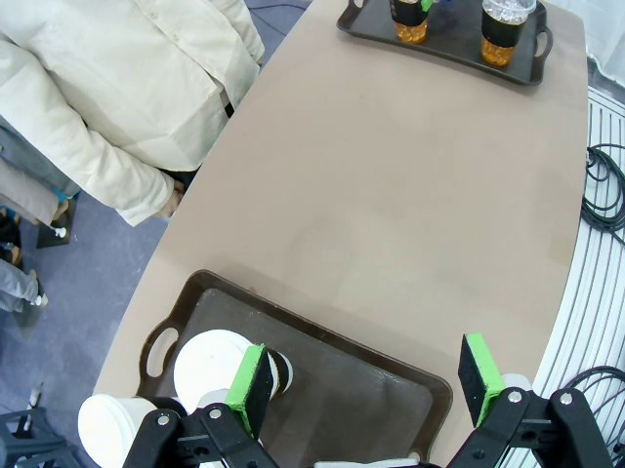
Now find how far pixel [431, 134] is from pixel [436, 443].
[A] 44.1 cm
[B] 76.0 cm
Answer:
A
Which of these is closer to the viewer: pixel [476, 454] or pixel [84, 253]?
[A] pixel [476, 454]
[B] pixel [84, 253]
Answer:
A
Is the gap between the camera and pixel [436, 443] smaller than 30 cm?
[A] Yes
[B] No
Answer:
B
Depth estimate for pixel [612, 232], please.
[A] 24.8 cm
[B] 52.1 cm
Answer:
B
